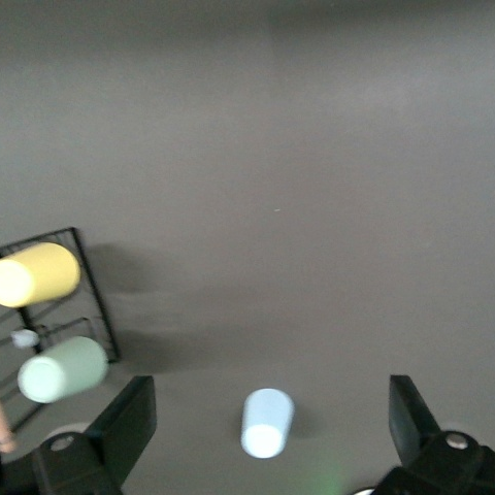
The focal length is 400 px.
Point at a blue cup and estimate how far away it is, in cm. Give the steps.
Pixel: (267, 423)
Endpoints: (262, 458), (272, 388)
Apparent size = √((272 − 262)² + (458 − 388)²) = 71 px
Actual size ≈ 10.5 cm
Depth = focal length × actual size / apparent size = 400 × 10.5 / 71 = 59.2 cm
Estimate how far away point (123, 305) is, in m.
0.628
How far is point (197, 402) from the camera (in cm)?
66.2
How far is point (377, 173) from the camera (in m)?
0.567
